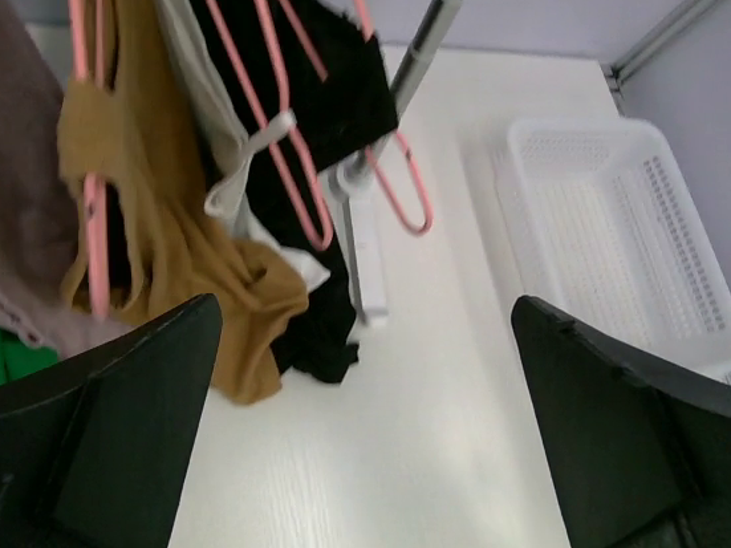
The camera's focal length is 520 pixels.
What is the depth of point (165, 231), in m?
0.462
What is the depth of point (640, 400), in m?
0.083
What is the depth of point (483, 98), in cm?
78.3
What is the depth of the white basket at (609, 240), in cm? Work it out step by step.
True size ≈ 25.6 cm
Edge pixels: (524, 287), (698, 217)
Size in the image = sqrt((698 - 524)^2 + (287 - 217)^2) = 188 px
Depth = focal length * true size / size in the image = 520 * 25.6 / 188 = 70.8 cm
